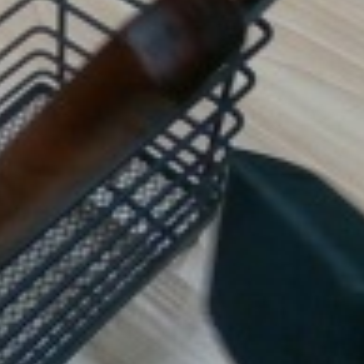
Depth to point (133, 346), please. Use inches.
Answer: 10.9 in
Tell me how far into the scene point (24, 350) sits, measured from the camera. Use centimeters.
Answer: 23.6 cm
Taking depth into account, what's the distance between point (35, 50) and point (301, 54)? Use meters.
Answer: 0.112 m
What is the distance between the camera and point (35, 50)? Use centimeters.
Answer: 35.0 cm
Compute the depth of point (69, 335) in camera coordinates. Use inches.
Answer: 9.7 in
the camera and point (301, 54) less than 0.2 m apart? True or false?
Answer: false
